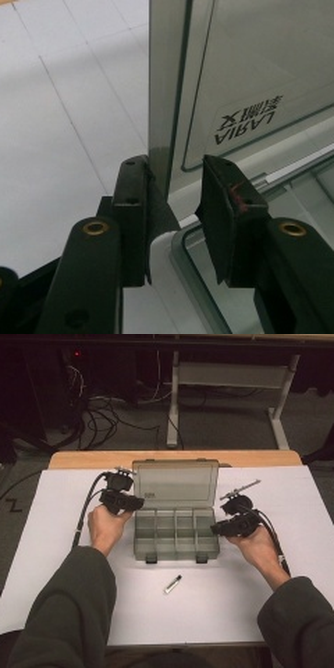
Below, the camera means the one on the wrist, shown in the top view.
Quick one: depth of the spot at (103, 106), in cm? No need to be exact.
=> roughly 17 cm
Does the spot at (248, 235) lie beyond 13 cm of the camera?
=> no
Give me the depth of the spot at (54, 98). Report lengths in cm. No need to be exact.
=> roughly 17 cm
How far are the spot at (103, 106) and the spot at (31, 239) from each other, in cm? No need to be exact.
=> roughly 8 cm
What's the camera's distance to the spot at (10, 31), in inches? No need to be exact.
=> roughly 7 in
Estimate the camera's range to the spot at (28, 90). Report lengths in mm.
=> roughly 169 mm
